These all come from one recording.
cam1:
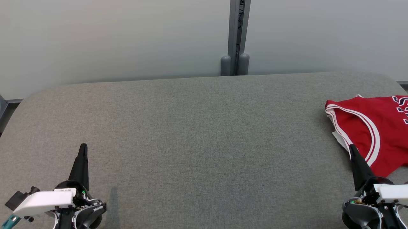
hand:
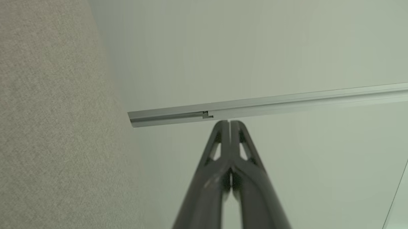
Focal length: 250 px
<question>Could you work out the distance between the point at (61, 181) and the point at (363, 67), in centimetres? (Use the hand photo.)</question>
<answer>60.6</answer>
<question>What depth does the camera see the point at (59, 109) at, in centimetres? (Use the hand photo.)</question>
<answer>25.3</answer>
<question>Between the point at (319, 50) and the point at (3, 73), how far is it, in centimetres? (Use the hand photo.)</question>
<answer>54.1</answer>
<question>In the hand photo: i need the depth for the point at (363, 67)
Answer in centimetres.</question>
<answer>53.8</answer>
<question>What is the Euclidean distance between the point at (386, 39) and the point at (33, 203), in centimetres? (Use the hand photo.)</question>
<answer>65.2</answer>
